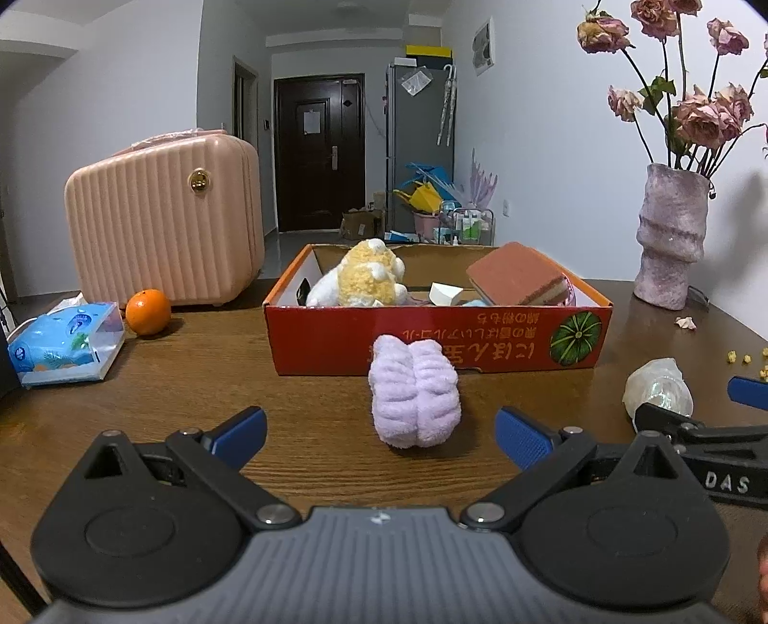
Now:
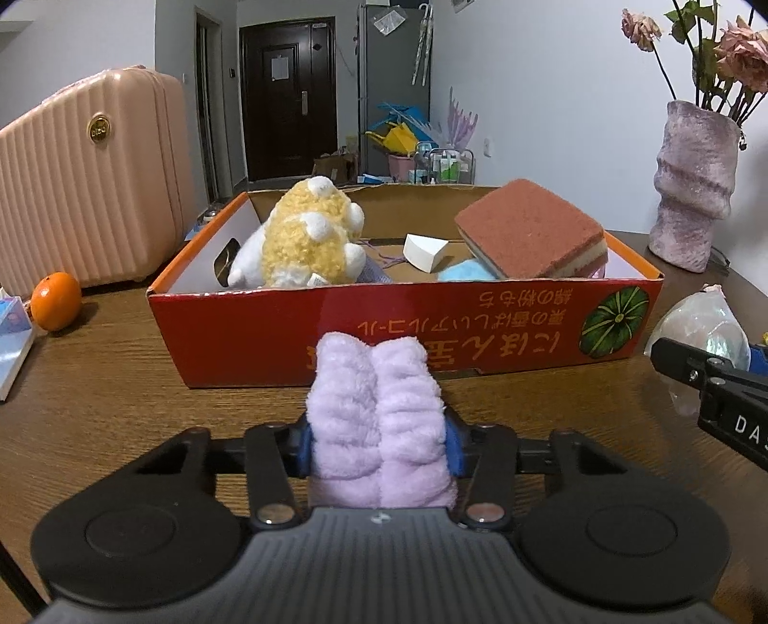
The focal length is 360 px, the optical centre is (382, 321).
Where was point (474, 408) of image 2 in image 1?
[475, 393]
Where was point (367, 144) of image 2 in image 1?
[395, 202]
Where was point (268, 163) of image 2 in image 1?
[298, 215]
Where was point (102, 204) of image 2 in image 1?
[197, 241]
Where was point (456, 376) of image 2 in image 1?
[464, 372]
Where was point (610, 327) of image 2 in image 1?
[572, 341]
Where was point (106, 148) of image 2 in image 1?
[204, 197]
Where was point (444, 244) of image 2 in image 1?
[460, 290]
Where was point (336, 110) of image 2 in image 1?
[365, 167]
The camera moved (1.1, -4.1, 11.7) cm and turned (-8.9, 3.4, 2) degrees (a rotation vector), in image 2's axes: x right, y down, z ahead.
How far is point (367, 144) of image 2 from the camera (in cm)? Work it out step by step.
Match in image 1: (395, 202)
Lens distortion: too large to triangulate
Depth by eye ≈ 265.8 cm
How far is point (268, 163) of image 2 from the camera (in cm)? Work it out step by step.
Match in image 1: (298, 215)
Lens distortion: too large to triangulate
Depth by eye ≈ 422.2 cm
